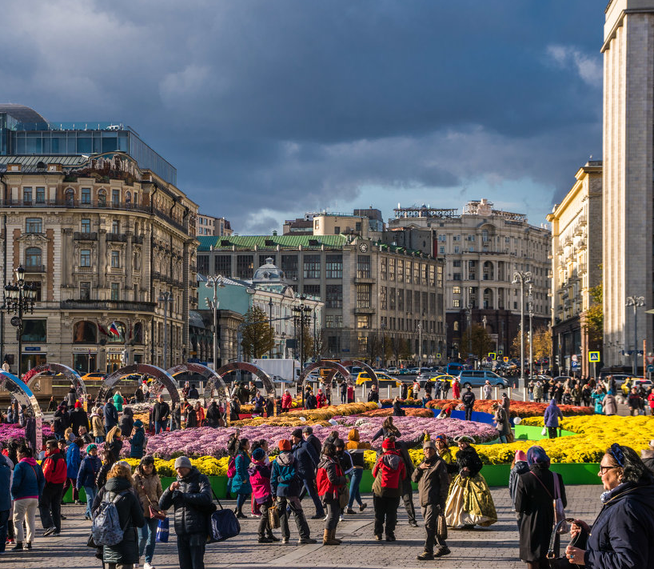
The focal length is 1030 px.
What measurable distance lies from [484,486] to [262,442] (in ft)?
12.4

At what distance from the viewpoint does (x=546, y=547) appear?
1116 centimetres

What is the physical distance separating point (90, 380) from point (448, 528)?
48.3 metres

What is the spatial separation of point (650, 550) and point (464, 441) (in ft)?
42.0

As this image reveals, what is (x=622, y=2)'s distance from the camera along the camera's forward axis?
3081 inches

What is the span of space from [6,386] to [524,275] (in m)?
53.3

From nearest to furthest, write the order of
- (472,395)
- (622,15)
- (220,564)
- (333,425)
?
(220,564)
(333,425)
(472,395)
(622,15)

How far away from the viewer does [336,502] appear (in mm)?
15929

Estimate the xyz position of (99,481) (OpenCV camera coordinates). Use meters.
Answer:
(-3.43, 2.97, 15.53)

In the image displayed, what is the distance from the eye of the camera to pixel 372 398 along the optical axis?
5010 cm

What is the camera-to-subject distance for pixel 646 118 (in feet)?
251

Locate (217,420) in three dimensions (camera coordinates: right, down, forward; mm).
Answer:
(-3610, 4496, 34087)

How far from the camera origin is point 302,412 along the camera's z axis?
4109cm

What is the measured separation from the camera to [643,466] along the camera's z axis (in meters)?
6.71

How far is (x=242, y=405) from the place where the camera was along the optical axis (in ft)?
165

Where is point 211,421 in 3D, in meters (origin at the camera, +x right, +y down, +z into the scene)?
(-3.78, 4.47, 33.68)

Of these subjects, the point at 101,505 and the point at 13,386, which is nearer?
the point at 101,505

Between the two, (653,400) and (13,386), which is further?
(653,400)

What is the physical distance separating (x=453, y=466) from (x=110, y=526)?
7.44 m

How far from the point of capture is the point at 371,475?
76.0ft

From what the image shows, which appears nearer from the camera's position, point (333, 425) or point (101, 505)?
point (101, 505)

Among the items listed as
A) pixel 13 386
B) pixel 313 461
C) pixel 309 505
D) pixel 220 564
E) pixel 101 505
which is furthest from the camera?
pixel 13 386

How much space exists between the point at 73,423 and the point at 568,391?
3623 cm
